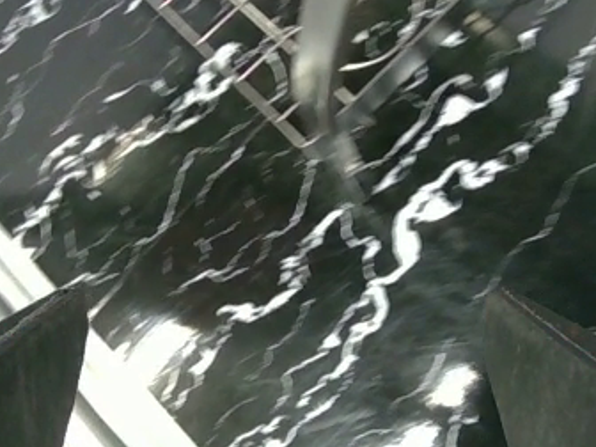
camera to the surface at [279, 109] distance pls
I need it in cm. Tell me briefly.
Approximately 44.8 centimetres.
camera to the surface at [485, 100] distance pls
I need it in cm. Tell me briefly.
Approximately 41.5 centimetres.
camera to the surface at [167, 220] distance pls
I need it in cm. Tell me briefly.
Approximately 44.9 centimetres.
